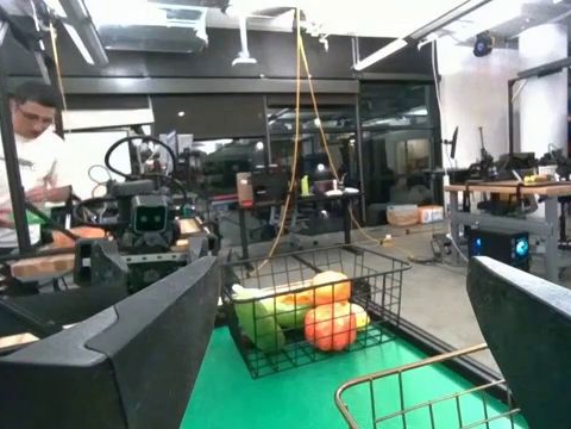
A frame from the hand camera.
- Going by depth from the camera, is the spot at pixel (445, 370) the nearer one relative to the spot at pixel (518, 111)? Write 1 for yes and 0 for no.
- 1
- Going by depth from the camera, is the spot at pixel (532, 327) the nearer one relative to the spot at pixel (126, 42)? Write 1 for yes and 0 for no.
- 1
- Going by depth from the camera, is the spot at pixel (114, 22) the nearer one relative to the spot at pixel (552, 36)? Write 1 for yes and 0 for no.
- 1
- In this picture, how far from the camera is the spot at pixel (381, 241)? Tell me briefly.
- It's roughly 4.93 metres from the lens.
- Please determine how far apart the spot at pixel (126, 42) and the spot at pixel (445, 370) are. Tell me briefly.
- 4.29 metres or so.
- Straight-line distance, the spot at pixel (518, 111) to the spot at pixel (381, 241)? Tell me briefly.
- Looks like 2.49 metres.
